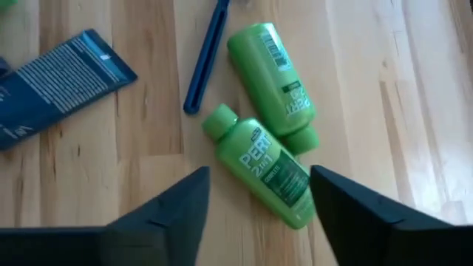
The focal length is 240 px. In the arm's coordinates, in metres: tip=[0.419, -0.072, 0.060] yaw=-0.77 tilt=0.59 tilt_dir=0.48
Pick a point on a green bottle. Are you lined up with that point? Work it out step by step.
Green bottle: at (250, 151)
Spot straight below the gripper: (244, 174)
Error right in the image ≈ 0.003 m
Error up in the image ≈ 0.014 m
Image right, in the arm's axes = (cos(yaw), sin(yaw)) = (cos(-0.77), sin(-0.77)) = (0.718, -0.696)
Image up, in the arm's axes = (-sin(yaw), cos(yaw)) = (0.696, 0.718)
Move = error right × image right + error up × image up = 0.003 × (0.718, -0.696) + 0.014 × (0.696, 0.718) = (0.012, 0.008) m
Goal = tip + move = (0.419, -0.072) + (0.012, 0.008) = (0.431, -0.064) m
Length of the move = √(0.012² + 0.008²) = 0.014 m
Lined up (within 0.02 m)? 0.014 < 0.02, so yes
